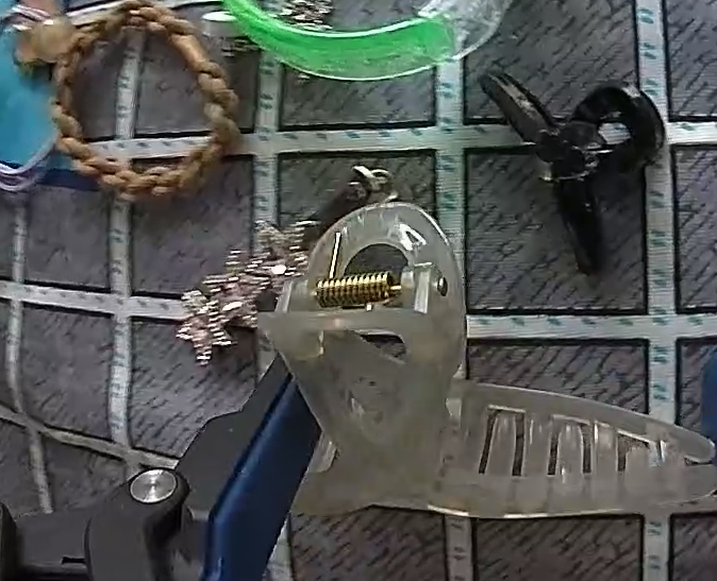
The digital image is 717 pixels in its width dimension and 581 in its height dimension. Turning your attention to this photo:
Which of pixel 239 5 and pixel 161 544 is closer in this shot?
pixel 161 544

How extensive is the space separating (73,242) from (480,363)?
113 millimetres

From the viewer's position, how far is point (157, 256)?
0.159 m

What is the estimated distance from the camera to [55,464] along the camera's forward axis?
0.178 m

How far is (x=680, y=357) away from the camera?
0.393 feet

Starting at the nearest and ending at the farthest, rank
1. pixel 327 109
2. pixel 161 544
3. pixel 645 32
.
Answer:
pixel 161 544, pixel 645 32, pixel 327 109

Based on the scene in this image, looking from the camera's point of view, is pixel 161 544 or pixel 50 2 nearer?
pixel 161 544

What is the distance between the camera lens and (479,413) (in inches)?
5.14

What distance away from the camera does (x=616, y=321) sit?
0.124 m

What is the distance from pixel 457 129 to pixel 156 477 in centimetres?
9.1

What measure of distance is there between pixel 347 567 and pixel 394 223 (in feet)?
0.272

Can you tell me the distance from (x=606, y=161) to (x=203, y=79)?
0.092m

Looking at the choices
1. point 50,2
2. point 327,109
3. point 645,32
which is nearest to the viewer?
point 645,32

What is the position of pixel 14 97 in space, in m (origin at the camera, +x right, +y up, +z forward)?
(-0.110, 0.053, 0.177)

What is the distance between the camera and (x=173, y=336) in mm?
159

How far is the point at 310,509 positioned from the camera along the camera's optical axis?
146 millimetres

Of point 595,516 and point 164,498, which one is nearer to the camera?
point 164,498

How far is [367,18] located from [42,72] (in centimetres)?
10.5

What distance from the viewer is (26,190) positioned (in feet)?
0.576

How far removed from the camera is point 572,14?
123 mm

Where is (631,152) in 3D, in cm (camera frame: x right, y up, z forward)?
(4.9, 2.5, 11.0)

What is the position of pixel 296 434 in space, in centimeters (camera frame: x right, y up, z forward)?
(-1.1, -2.3, 10.5)

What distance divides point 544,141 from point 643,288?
0.036 m
